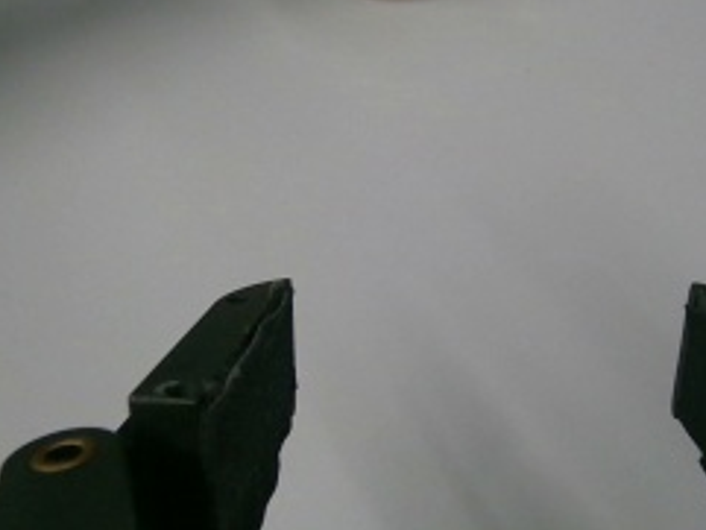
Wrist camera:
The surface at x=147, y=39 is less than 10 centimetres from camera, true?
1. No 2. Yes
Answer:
1. No
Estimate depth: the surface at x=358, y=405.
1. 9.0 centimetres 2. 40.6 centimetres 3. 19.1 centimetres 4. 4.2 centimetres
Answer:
3. 19.1 centimetres
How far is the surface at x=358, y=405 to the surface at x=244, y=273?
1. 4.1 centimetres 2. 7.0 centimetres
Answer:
2. 7.0 centimetres
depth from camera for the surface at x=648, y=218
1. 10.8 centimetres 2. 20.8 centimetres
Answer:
2. 20.8 centimetres
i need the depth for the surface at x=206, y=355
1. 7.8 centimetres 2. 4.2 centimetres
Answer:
1. 7.8 centimetres
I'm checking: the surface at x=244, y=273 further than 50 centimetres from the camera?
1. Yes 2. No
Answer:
2. No
